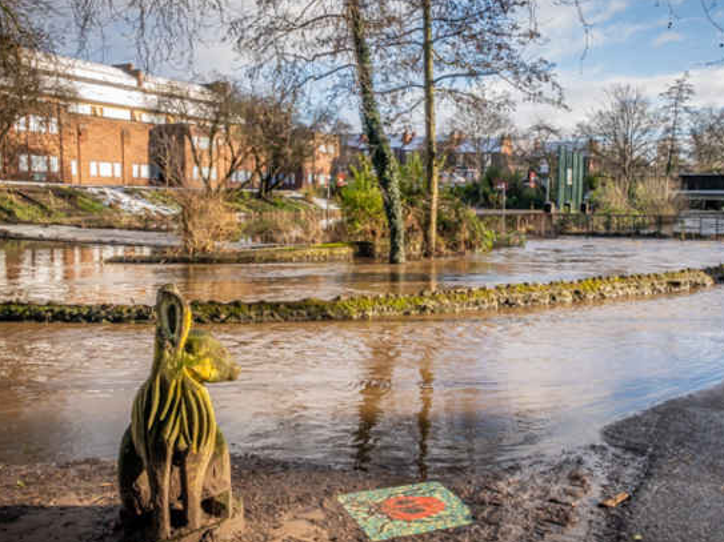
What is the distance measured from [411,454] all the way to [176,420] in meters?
2.21

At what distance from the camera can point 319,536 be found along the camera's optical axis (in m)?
3.57

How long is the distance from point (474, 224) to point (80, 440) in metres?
18.7

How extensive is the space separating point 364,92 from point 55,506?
13619 millimetres

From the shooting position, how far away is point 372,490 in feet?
13.8

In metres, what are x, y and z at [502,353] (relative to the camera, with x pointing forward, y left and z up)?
(8.28, -1.69, -1.00)

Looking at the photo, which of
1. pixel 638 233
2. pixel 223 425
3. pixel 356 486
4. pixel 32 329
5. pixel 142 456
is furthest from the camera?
pixel 638 233

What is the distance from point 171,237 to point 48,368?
21572 millimetres

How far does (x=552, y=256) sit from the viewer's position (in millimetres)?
22460

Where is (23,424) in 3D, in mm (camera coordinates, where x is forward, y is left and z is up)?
(5784, 2713, -1234)

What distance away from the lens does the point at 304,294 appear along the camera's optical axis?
13.1m

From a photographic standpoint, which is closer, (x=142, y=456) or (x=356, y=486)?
(x=142, y=456)

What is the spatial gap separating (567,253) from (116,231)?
823 inches

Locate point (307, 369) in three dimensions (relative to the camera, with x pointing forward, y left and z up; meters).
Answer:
(7.60, 0.59, -1.07)

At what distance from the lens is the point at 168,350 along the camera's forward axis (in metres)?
3.13

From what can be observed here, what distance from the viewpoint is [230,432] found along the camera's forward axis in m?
5.52

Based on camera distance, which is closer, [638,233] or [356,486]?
[356,486]

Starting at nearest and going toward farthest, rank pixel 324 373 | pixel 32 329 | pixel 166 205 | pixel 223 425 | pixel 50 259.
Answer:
pixel 223 425 < pixel 324 373 < pixel 32 329 < pixel 50 259 < pixel 166 205

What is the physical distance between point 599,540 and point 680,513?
0.61m

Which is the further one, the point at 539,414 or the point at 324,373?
the point at 324,373

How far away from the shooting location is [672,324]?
33.1 ft

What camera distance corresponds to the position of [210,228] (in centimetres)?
1949

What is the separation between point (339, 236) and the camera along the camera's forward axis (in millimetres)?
22615
